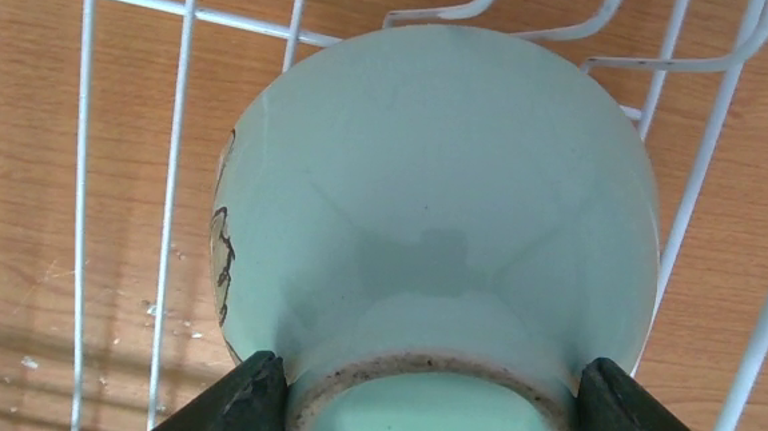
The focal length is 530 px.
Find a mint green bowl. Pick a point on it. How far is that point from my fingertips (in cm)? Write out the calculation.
Where the fingertips would meet: pixel (435, 377), depth ≈ 9.6 cm
Mint green bowl: pixel (441, 230), depth ≈ 9.0 cm
Forward = object depth − fingertip depth = 9.0 − 9.6 = -0.6 cm
Right of the fingertips ≈ 0.1 cm
Down from the fingertips ≈ -2.7 cm
Total distance = √(forward² + right² + down²) = √((-0.6)² + 0.1² + (-2.7)²) = 2.8 cm
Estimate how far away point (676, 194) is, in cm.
18.8
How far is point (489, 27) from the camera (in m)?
0.175
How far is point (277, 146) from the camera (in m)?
0.103
